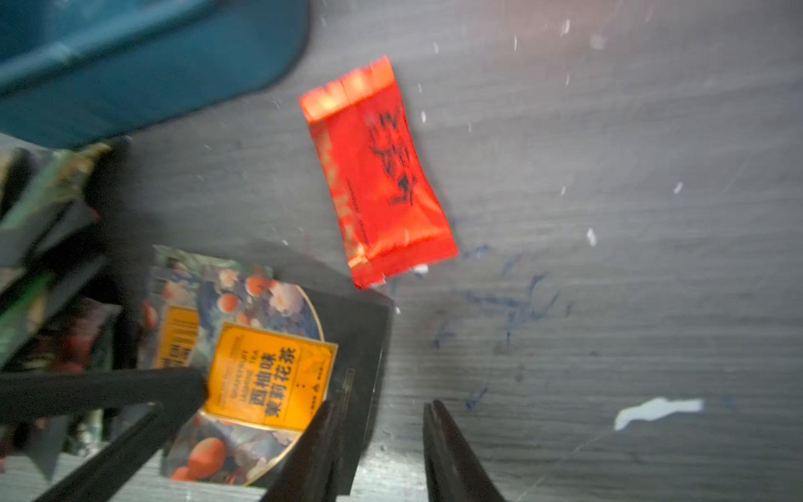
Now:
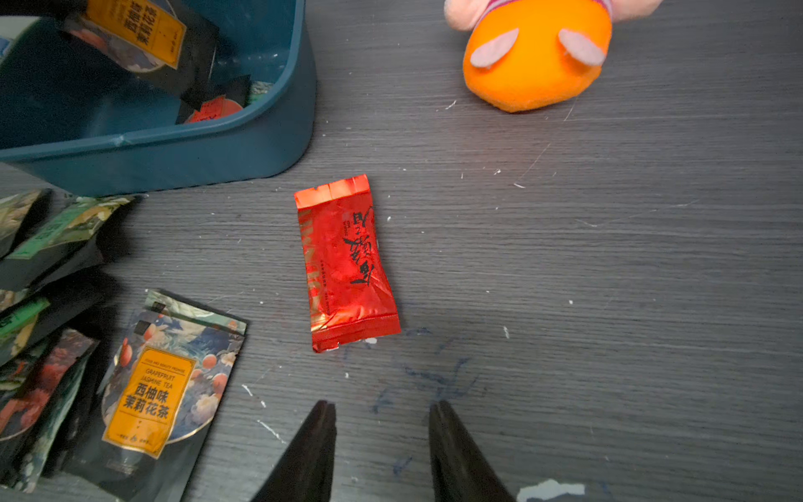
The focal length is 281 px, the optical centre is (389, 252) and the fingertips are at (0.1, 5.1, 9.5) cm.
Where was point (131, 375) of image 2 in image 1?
[160, 337]
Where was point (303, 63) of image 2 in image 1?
out of view
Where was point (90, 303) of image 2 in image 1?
[96, 267]
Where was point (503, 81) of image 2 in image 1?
out of view
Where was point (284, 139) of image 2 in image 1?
[271, 25]
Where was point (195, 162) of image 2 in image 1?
[171, 79]
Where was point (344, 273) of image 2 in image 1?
[379, 193]
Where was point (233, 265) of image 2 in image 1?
[245, 204]
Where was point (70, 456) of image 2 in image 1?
[120, 421]
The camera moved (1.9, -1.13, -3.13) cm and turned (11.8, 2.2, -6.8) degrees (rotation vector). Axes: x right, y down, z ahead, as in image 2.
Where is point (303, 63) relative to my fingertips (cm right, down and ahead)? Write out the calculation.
Match in image 1: out of view, so can't triangulate
Depth ≈ 19.4 cm
Right of the camera ≈ -5.9 cm
Down from the camera ≈ -12.1 cm
Offset = (right, down, depth) − fingertips = (-5.9, -12.1, 19.4) − (0.1, 5.1, 9.5) = (-6.0, -17.2, 9.9) cm
Would the fingertips close on that exact spot? no
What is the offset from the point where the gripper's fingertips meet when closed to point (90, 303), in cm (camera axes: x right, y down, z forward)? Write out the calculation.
Match in image 1: (96, 267)
Lens distortion: small
Corrected for the turn = (96, 267) rotated by (-11.8, -2.2, 6.8) degrees = (63, 290)
Disparity in x = 63 − 90 = -27 px
Pixels from centre = 63 − 389 = -326 px
Depth = (focal length × move right − pixels from centre × move ahead) ÷ disparity = (281 × 1.9 − (-326) × (-3.13)) ÷ (-27) = (533.9 − 1020.38) ÷ (-27) = -486.48 ÷ (-27) = 18.0 cm
Right of the camera ≈ -19.2 cm
Down from the camera ≈ 3.0 cm
Offset = (right, down, depth) − fingertips = (-19.2, 3.0, 18.0) − (0.1, 5.1, 9.5) = (-19.3, -2.1, 8.5) cm
Would the fingertips close on that exact spot? no
